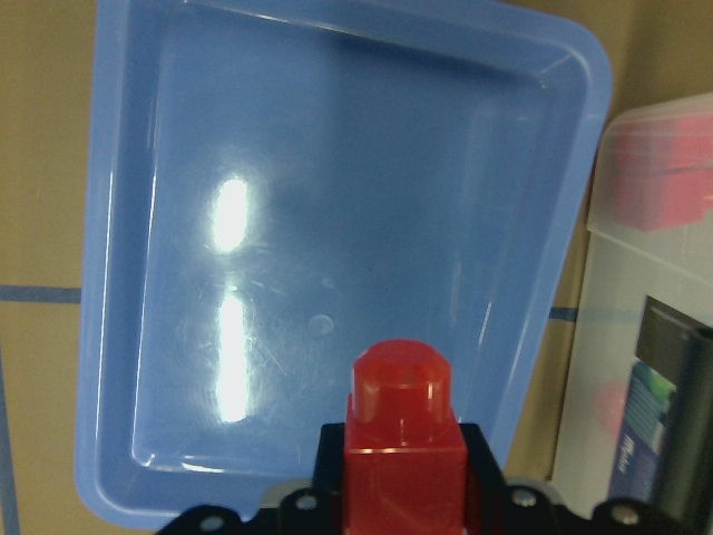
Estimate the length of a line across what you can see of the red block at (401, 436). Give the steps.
Physical size ≈ 3.2 cm
Opposite edges: (344, 436), (464, 438)
Apparent size = √((464 - 344)² + (438 - 436)²) = 120 px
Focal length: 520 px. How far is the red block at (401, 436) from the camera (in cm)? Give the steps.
Distance = focal length × physical size / apparent size = 520 × 3.2 / 120 = 13.9 cm
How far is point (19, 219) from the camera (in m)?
0.304
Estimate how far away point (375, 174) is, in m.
0.309
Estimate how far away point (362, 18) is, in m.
0.269
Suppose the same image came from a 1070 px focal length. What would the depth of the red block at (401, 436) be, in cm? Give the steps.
Distance = focal length × physical size / apparent size = 1070 × 3.2 / 120 = 28.5 cm
